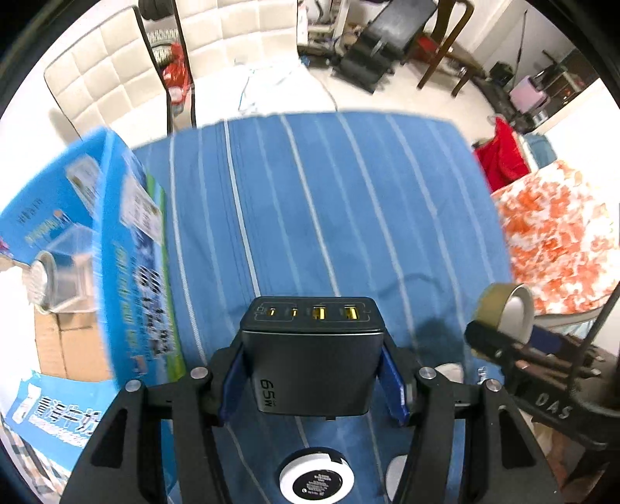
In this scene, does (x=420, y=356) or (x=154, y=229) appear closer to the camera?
(x=154, y=229)

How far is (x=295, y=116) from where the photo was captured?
24.6 centimetres

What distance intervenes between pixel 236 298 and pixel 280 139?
17.7 centimetres

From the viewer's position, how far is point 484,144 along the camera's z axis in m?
1.168

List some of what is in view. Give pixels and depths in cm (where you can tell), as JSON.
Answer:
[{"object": "dark grey charger block", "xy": [312, 361], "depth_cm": 9.1}, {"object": "tape roll", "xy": [504, 310], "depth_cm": 12.4}, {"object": "blue milk carton box", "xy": [128, 248]}, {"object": "blue striped tablecloth", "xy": [329, 202], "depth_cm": 23.4}]

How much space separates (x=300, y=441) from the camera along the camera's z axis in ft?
0.629

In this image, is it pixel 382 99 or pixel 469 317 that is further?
pixel 382 99

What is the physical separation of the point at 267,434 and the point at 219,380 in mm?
175

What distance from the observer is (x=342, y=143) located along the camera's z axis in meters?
0.247

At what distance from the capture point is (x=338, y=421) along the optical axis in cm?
20.0

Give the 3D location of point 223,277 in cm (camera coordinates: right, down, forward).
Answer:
(-8.2, 1.3, 21.0)

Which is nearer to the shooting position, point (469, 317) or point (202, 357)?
point (202, 357)

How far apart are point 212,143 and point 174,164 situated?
4.9 cm

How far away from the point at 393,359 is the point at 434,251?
19.6cm

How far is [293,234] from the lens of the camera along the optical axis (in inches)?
8.81

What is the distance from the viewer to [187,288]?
20.3cm

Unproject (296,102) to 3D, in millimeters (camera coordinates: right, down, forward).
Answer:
(-48, -495, 607)

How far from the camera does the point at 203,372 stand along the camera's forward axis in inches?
2.86
